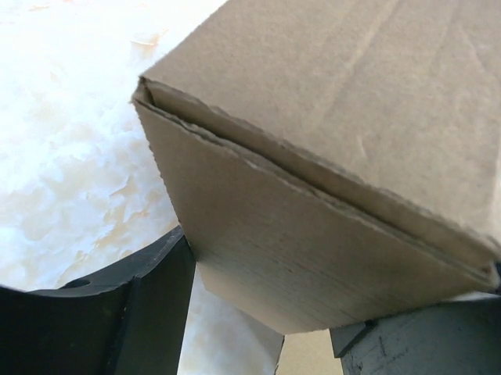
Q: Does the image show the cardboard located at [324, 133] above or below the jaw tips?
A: above
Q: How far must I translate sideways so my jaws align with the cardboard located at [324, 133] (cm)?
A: right 1.1
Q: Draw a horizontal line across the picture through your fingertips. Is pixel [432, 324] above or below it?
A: below
